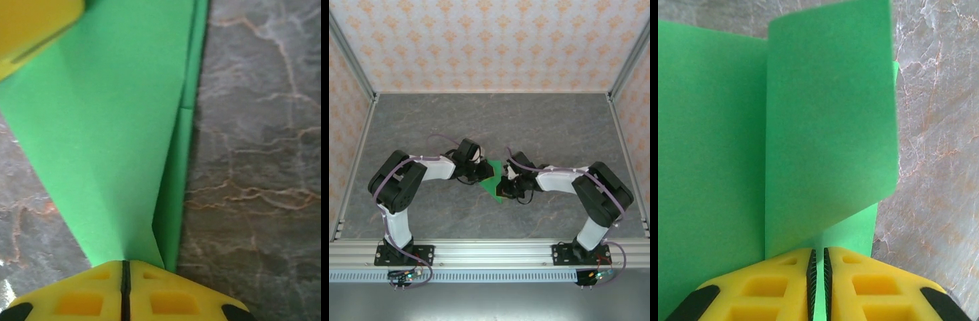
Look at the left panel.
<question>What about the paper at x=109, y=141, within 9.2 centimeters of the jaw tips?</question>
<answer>Yes</answer>
